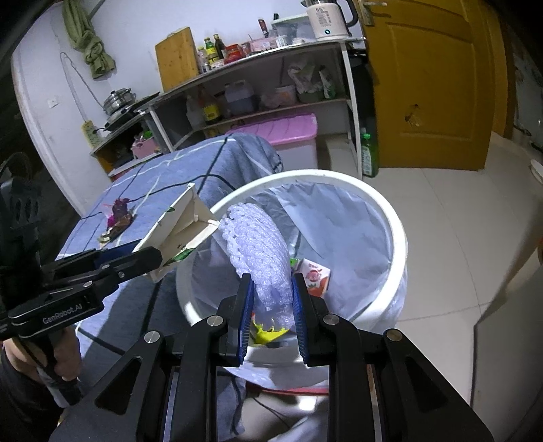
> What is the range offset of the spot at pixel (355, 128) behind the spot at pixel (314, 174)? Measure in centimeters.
approximately 53.2 cm
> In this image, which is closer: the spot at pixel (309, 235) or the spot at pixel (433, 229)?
the spot at pixel (309, 235)
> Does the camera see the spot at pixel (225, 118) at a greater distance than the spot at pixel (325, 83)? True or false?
true
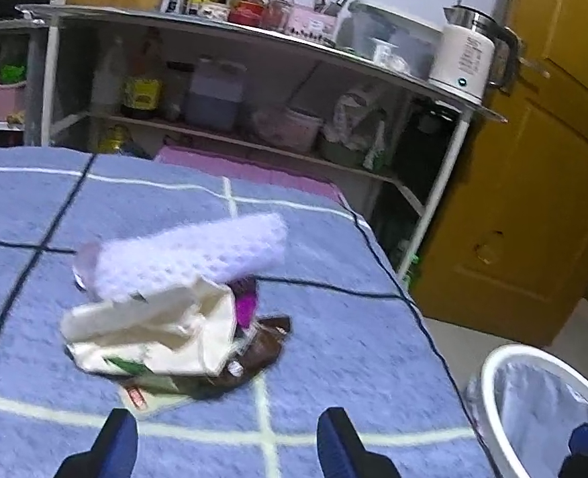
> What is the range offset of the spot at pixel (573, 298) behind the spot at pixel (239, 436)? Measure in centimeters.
approximately 120.9 cm
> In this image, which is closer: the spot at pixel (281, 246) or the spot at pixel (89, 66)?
the spot at pixel (281, 246)
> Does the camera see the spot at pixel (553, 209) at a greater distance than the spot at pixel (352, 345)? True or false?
true
